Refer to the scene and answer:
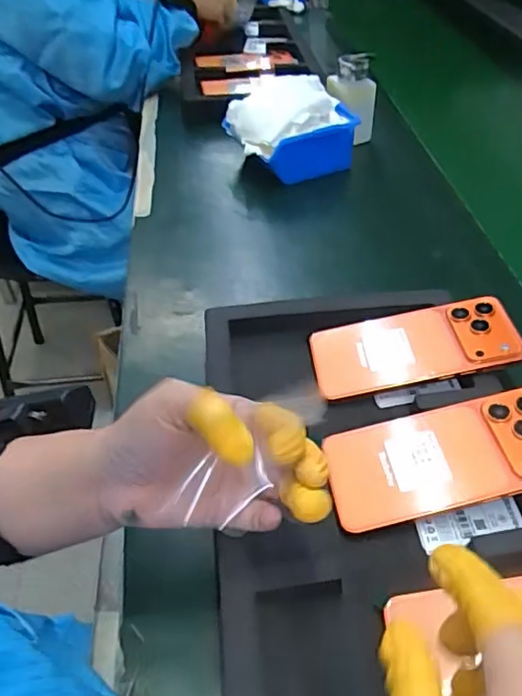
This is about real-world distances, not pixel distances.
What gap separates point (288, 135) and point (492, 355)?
377 mm

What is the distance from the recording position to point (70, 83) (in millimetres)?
876

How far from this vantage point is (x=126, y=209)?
964mm

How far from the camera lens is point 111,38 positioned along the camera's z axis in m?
0.811

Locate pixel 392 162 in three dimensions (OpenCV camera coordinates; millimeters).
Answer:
(192, -262, 786)

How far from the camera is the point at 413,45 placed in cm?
144.8

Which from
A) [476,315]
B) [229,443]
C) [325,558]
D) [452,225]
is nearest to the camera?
[229,443]

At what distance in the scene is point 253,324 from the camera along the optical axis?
49.4 cm

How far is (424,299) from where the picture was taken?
19.43 inches

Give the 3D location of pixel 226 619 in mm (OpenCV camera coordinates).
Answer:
(-15, 147, 311)

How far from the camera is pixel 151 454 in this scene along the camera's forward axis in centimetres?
28.1

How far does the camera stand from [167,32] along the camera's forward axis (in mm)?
879

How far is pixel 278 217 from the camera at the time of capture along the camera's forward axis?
2.211ft

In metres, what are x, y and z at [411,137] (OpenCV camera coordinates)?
(0.234, -0.316, 0.834)

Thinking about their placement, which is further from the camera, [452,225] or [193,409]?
[452,225]

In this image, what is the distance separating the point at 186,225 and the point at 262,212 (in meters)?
0.090

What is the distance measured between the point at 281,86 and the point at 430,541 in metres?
0.611

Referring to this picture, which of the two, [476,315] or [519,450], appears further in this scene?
[476,315]

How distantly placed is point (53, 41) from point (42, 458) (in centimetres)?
72.4

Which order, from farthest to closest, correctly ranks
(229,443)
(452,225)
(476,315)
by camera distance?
(452,225) > (476,315) > (229,443)

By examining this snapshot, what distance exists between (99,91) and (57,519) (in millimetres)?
753

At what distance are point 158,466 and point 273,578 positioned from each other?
0.101 metres
